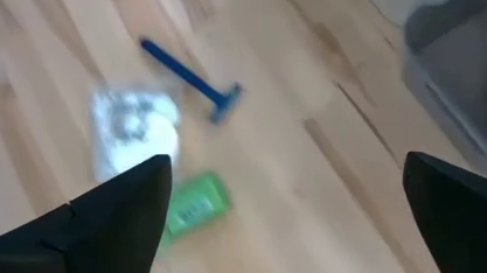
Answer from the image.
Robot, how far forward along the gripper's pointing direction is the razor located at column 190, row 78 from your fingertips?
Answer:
That'd be 23.0 centimeters.
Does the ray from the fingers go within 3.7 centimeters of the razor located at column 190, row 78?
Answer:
no
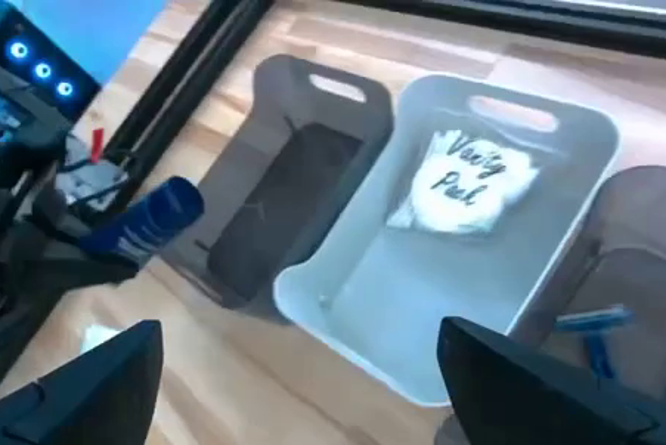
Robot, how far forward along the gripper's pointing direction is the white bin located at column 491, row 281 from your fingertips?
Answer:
That'd be 21.3 centimeters.
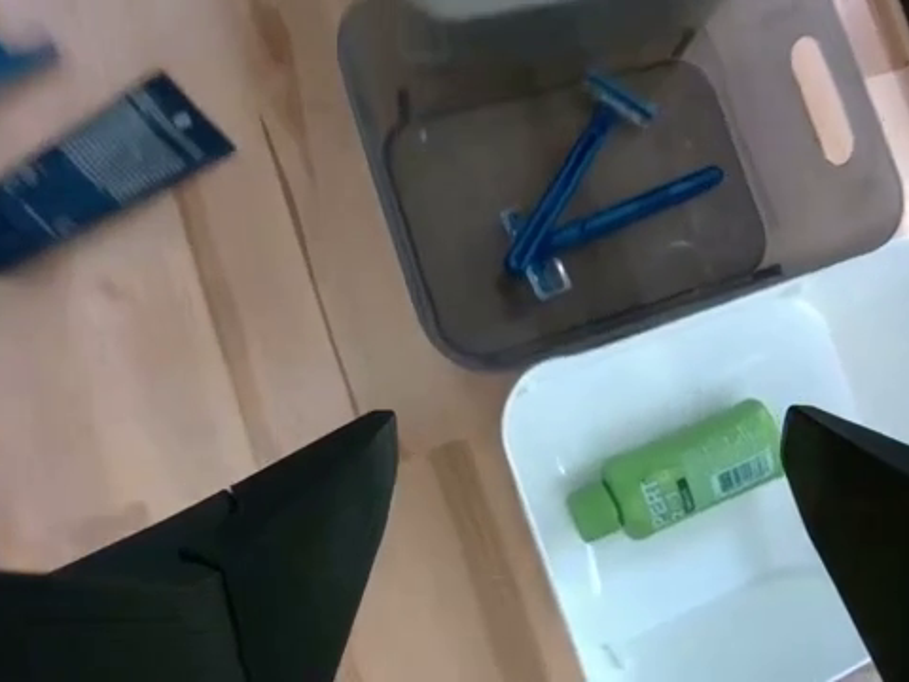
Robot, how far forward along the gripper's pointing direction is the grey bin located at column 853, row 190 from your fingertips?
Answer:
That'd be 17.1 centimeters.
